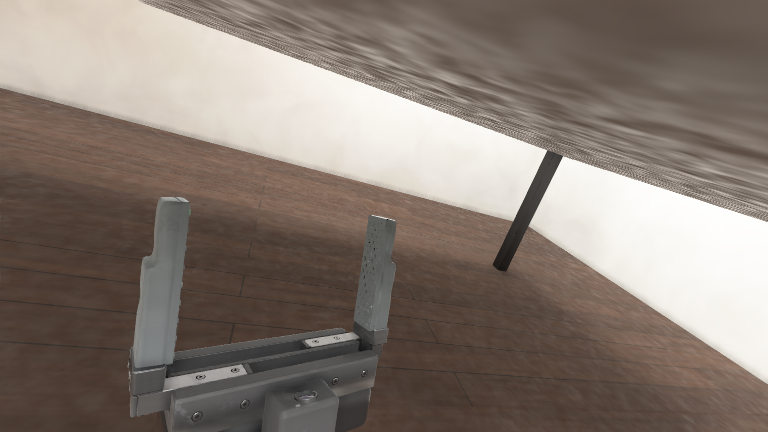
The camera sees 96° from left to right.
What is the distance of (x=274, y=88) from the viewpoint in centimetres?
244.5

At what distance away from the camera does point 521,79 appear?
0.230 metres

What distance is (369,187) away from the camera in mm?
2784

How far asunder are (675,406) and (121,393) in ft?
5.578

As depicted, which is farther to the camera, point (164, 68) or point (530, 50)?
point (164, 68)

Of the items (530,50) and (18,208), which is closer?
(530,50)

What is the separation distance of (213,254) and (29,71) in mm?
2050

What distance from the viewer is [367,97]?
2.624 metres

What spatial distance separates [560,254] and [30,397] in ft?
9.827

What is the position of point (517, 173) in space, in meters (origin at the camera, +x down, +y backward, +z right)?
(-0.394, -3.213, 1.237)

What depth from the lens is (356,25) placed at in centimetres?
24.5

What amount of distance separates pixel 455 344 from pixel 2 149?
191.2cm

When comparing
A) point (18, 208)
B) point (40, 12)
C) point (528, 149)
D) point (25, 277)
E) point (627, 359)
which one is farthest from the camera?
point (528, 149)

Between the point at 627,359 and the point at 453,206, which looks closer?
the point at 627,359

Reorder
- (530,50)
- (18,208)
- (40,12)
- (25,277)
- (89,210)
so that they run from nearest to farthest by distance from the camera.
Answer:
1. (530,50)
2. (25,277)
3. (18,208)
4. (89,210)
5. (40,12)

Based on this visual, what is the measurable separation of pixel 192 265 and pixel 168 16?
1893mm

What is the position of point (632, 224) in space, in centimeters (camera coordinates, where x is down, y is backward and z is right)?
(6.1, -250.2, 179.4)

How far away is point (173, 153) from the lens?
2007 millimetres

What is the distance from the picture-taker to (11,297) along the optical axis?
2.538 ft

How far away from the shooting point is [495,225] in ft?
9.834

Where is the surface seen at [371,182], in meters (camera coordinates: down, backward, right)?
(-0.280, -2.893, -0.104)

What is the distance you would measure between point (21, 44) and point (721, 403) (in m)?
3.943

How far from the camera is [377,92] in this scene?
2628 millimetres
